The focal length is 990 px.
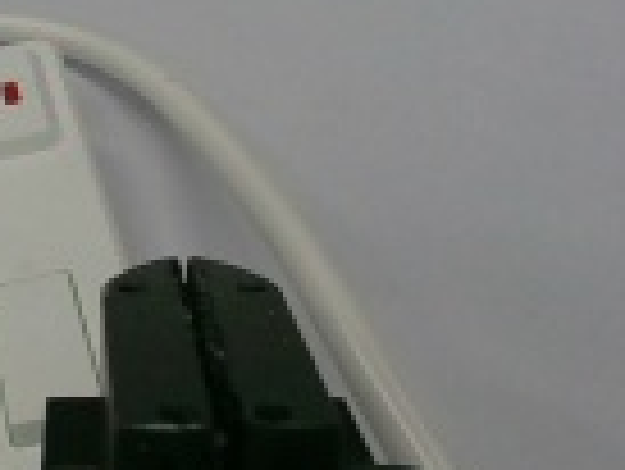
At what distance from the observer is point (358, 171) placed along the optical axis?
0.20 m

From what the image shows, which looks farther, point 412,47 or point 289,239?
point 412,47

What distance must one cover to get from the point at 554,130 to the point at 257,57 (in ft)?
0.21

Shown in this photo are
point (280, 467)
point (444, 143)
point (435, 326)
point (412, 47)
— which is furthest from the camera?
point (412, 47)

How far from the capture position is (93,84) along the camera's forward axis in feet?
0.71

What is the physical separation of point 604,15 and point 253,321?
0.17m

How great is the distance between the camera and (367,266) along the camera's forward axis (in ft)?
0.61

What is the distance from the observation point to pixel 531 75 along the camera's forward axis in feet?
0.75

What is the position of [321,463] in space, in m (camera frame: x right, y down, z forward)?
(0.001, 0.018, 0.078)

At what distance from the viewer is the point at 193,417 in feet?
0.25

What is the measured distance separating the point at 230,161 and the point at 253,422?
0.339 ft

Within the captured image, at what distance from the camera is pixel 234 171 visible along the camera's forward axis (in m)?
0.17

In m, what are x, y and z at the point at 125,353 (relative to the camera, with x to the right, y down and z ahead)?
(-0.017, 0.011, 0.086)

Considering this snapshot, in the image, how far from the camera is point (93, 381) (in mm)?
135

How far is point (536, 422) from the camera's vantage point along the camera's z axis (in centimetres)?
16.7

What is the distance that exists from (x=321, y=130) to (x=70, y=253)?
2.99 inches

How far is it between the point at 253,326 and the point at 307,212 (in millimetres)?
105

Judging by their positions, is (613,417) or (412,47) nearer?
(613,417)

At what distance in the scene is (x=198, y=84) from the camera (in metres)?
0.22

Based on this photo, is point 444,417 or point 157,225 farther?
point 157,225

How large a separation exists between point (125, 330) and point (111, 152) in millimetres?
119

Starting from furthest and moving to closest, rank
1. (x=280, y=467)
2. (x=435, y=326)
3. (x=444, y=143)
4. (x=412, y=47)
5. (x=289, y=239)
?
(x=412, y=47) → (x=444, y=143) → (x=435, y=326) → (x=289, y=239) → (x=280, y=467)

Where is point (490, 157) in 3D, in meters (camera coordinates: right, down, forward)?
(0.034, -0.015, 0.209)
